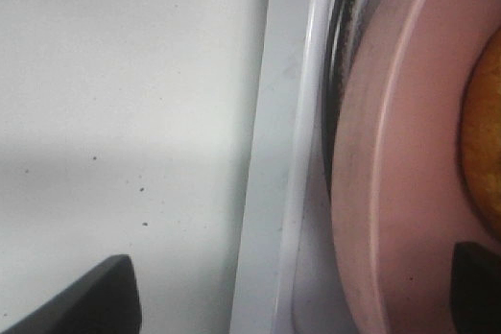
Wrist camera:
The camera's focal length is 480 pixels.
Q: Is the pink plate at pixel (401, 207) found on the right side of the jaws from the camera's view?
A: Yes.
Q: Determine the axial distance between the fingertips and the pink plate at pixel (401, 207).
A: About 6.2cm.
